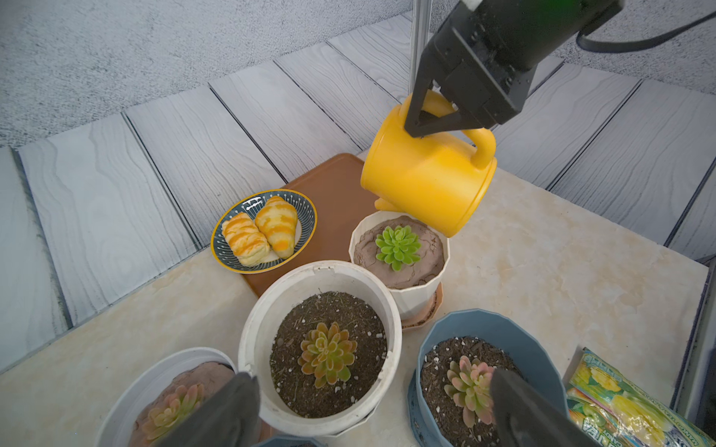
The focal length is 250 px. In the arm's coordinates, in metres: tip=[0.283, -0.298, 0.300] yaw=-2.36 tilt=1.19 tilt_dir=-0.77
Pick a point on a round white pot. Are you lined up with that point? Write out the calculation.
Round white pot: at (256, 321)
Where the gripper would land if lowered straight down: (375, 442)
Error right in the picture ≈ -0.126 m
Error up in the picture ≈ 0.089 m
Picture right, in the arm's axes = (cos(yaw), sin(yaw)) = (cos(-2.36), sin(-2.36)) = (-0.710, -0.704)
Picture up, in the arm's axes = (-sin(yaw), cos(yaw)) = (0.704, -0.710)
Move = error right × picture right + error up × picture up = -0.126 × (-0.710, -0.704) + 0.089 × (0.704, -0.710) = (0.152, 0.026) m
New position = tip + move = (0.283, -0.298) + (0.152, 0.026) = (0.435, -0.272) m
Distance to move = √(0.152² + 0.026²) = 0.154 m
Lined up (within 0.02 m)? 0.154 ≥ 0.02, so no
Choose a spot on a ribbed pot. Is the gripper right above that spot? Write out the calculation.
Ribbed pot: at (410, 306)
Where the gripper would land if lowered straight down: (375, 442)
Error right in the picture ≈ 0.050 m
Error up in the picture ≈ 0.127 m
Picture right, in the arm's axes = (cos(yaw), sin(yaw)) = (cos(-2.36), sin(-2.36)) = (-0.710, -0.704)
Picture up, in the arm's axes = (-sin(yaw), cos(yaw)) = (0.704, -0.710)
Move = error right × picture right + error up × picture up = 0.050 × (-0.710, -0.704) + 0.127 × (0.704, -0.710) = (0.054, -0.125) m
New position = tip + move = (0.283, -0.298) + (0.054, -0.125) = (0.337, -0.423) m
Distance to move = √(0.054² + (-0.125)²) = 0.136 m
Lined up (within 0.02 m)? 0.136 ≥ 0.02, so no
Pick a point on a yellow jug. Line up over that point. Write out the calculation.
Yellow jug: at (426, 185)
Where the gripper would land if lowered straight down: (375, 442)
Error right in the picture ≈ 0.057 m
Error up in the picture ≈ 0.171 m
Picture right, in the arm's axes = (cos(yaw), sin(yaw)) = (cos(-2.36), sin(-2.36)) = (-0.710, -0.704)
Picture up, in the arm's axes = (-sin(yaw), cos(yaw)) = (0.704, -0.710)
Move = error right × picture right + error up × picture up = 0.057 × (-0.710, -0.704) + 0.171 × (0.704, -0.710) = (0.080, -0.162) m
New position = tip + move = (0.283, -0.298) + (0.080, -0.162) = (0.363, -0.460) m
Distance to move = √(0.080² + (-0.162)²) = 0.181 m
Lined up already (within 0.02 m)? 0.181 ≥ 0.02, so no
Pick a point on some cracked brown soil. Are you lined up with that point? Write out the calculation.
Cracked brown soil: at (422, 266)
Where the gripper would land if lowered straight down: (375, 442)
Error right in the picture ≈ 0.069 m
Error up in the picture ≈ 0.166 m
Picture right, in the arm's axes = (cos(yaw), sin(yaw)) = (cos(-2.36), sin(-2.36)) = (-0.710, -0.704)
Picture up, in the arm's axes = (-sin(yaw), cos(yaw)) = (0.704, -0.710)
Move = error right × picture right + error up × picture up = 0.069 × (-0.710, -0.704) + 0.166 × (0.704, -0.710) = (0.068, -0.166) m
New position = tip + move = (0.283, -0.298) + (0.068, -0.166) = (0.351, -0.464) m
Distance to move = √(0.068² + (-0.166)²) = 0.179 m
Lined up (within 0.02 m)? 0.179 ≥ 0.02, so no
